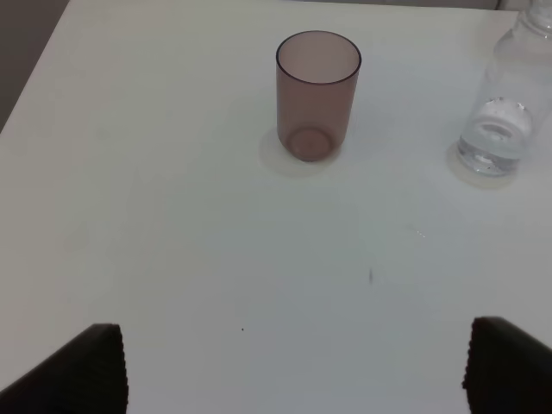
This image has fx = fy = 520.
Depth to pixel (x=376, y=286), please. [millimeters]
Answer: 384 millimeters
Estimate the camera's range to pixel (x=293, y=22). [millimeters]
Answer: 593 millimeters
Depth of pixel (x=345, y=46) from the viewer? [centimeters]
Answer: 41.4 centimeters
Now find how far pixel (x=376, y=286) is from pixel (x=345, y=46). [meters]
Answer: 0.189 meters
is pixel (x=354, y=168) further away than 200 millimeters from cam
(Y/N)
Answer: Y
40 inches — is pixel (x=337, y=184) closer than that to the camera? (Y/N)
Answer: Y
